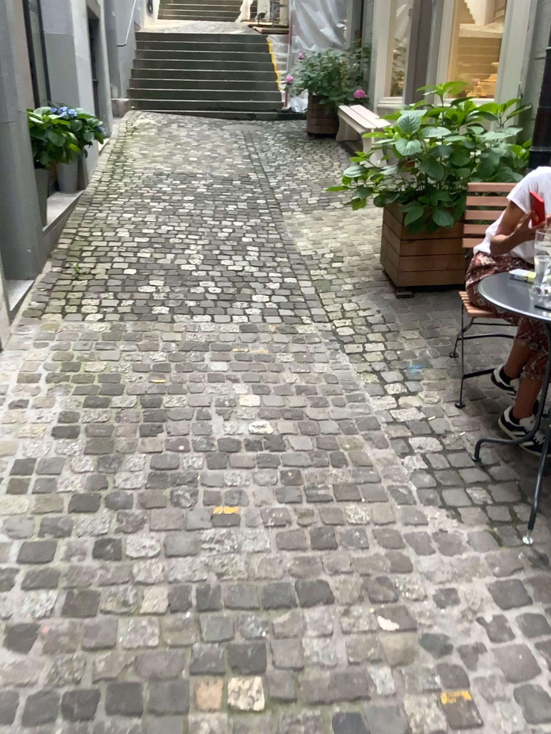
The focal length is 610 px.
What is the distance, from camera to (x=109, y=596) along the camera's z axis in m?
1.70

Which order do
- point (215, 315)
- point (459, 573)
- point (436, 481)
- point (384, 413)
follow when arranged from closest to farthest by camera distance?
point (459, 573)
point (436, 481)
point (384, 413)
point (215, 315)

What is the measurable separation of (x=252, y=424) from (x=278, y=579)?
0.81 m

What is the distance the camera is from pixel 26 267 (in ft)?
12.0

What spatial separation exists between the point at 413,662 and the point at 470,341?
191cm

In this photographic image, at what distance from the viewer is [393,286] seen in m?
3.73

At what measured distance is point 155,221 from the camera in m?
4.96

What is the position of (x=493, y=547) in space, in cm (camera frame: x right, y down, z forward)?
(71, 61, 197)

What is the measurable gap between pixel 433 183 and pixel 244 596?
247 centimetres

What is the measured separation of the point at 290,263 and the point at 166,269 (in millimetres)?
850

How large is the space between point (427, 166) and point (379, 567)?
2.23m

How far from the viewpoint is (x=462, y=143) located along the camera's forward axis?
3.33 metres

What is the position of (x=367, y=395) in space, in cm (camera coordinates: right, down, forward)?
(42, 17, 277)

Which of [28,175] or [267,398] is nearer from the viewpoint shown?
[267,398]

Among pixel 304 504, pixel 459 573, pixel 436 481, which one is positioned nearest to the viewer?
pixel 459 573

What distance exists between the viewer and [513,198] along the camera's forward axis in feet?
7.60

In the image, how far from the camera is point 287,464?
230 cm

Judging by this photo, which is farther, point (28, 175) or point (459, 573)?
point (28, 175)

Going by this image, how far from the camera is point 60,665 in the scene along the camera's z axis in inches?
59.4

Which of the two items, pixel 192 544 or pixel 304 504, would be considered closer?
pixel 192 544

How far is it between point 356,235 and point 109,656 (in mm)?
3833

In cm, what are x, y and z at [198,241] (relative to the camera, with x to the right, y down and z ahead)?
(-57, -89, 458)

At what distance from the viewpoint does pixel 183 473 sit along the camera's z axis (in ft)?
7.26
